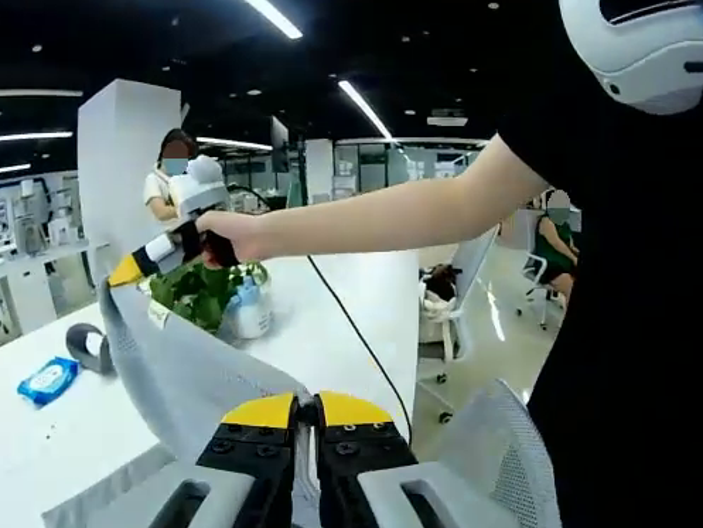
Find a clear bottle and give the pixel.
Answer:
(251, 314)

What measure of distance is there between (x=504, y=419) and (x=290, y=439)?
0.934 ft

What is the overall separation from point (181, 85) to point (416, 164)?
4.326 metres

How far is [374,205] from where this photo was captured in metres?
0.330

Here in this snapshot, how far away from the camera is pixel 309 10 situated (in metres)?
2.057

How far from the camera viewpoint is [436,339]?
1190 millimetres

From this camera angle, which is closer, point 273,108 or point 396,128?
point 273,108

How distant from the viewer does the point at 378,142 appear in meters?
5.564

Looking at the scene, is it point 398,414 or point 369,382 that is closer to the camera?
point 398,414

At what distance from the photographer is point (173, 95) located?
2.904 meters

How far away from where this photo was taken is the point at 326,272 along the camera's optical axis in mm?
1333

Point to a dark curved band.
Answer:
(91, 344)

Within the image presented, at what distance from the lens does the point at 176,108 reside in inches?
118.25

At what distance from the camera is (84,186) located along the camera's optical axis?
2.481 m

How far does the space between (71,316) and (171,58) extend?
122.60 inches

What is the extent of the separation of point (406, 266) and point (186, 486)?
141.8cm

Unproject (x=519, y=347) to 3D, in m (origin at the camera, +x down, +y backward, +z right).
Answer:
(0.688, -2.141, 1.414)

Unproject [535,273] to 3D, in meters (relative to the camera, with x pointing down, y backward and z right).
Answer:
(0.101, -2.428, 1.733)

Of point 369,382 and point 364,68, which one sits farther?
point 364,68
